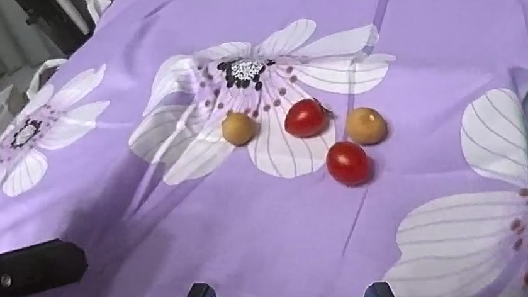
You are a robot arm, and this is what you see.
**Question:** In the robot's view, is the bright tomato at pixel x=349, y=165 wider than 1.6 cm?
A: Yes B: No
**Answer:** A

**Question:** right or left: to end up in the horizontal centre of the frame, which way does the bright tomato at pixel x=349, y=165 move?
A: right B: left
**Answer:** B

